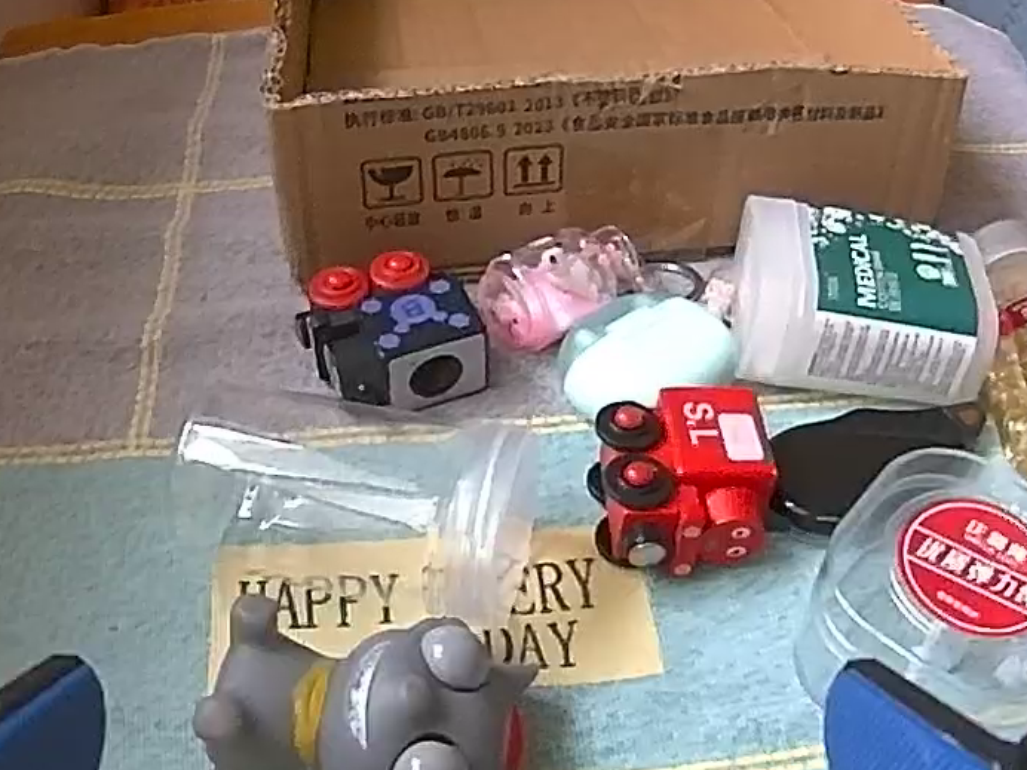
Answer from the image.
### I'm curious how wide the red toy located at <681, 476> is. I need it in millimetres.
The real width of the red toy located at <681, 476> is roughly 52 mm.

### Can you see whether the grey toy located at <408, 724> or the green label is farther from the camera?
Depth comparison of the grey toy located at <408, 724> and the green label: the farther is the green label.

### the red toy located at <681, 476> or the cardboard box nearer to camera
Of the red toy located at <681, 476> and the cardboard box, the lower depth value goes to the red toy.

